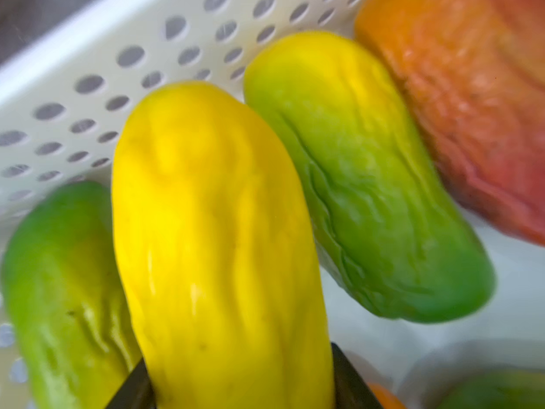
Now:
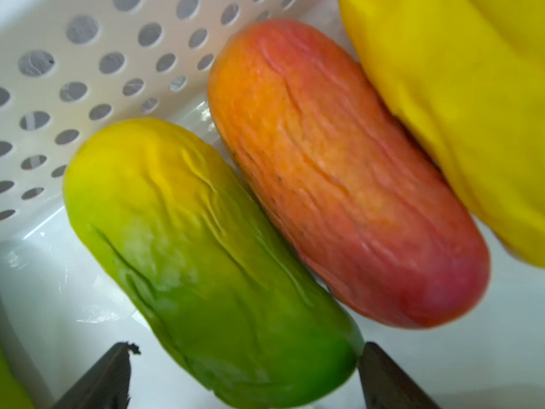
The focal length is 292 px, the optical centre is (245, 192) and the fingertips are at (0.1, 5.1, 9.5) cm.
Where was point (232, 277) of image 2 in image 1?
[409, 187]
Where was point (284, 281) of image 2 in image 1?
[448, 205]
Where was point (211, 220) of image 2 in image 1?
[398, 130]
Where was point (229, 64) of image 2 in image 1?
out of view
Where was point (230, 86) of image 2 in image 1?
[418, 7]
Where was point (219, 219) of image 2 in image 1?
[404, 131]
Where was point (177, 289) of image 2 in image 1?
[356, 186]
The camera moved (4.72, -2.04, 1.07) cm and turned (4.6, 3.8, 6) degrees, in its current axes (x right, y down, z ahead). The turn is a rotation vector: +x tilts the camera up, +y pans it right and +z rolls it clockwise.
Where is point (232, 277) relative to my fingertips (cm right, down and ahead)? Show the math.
Match in image 1: (409, 187)
Lens distortion: small
Without the rotation = (409, 187) rotated by (-4.6, -3.8, -6) degrees = (384, 195)
Shift in x = 384 − 232 = 152 px
Pixels from centre = 384 − 245 = 139 px
Depth = (focal length × move right − pixels from centre × move ahead) ÷ shift = (292 × 4.72 − 139 × 1.07) ÷ 152 = (1378.24 − 148.73) ÷ 152 = 1229.51 ÷ 152 = 8.1 cm
Right of the camera ≈ -0.4 cm
Down from the camera ≈ 2.2 cm
Offset = (right, down, depth) − fingertips = (-0.4, 2.2, 8.1) − (0.1, 5.1, 9.5) = (-0.5, -2.9, -1.4) cm
Between the fingers? no
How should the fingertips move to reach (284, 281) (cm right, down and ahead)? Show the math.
Match in image 1: (448, 205)
Lens distortion: small
Without the rotation = (448, 205) rotated by (-4.6, -3.8, -6) degrees = (423, 208)
Shift in x = 423 − 284 = 139 px
Pixels from centre = 423 − 245 = 178 px
Depth = (focal length × move right − pixels from centre × move ahead) ÷ shift = (292 × 4.72 − 178 × 1.07) ÷ 139 = (1378.24 − 190.46) ÷ 139 = 1187.78 ÷ 139 = 8.5 cm
Right of the camera ≈ 1.1 cm
Down from the camera ≈ 2.4 cm
Offset = (right, down, depth) − fingertips = (1.1, 2.4, 8.5) − (0.1, 5.1, 9.5) = (1.0, -2.7, -1.0) cm
Between the fingers? no
